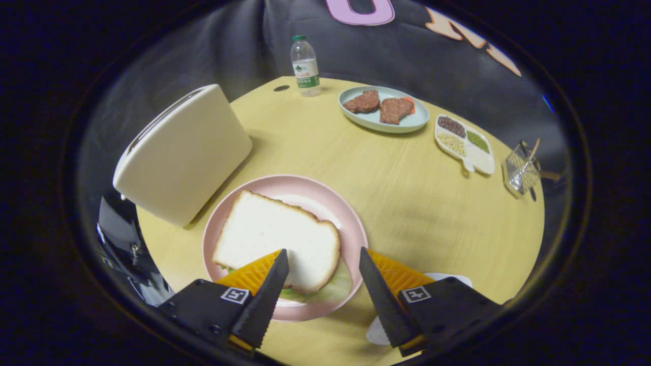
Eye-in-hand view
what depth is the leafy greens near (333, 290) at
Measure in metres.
0.148 m
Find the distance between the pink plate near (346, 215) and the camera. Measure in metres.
0.190 m
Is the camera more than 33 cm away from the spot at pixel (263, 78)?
Yes
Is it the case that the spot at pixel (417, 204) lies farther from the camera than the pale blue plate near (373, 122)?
No
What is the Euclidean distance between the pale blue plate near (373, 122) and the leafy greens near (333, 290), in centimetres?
30.1 cm
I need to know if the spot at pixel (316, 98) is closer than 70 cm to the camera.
Yes
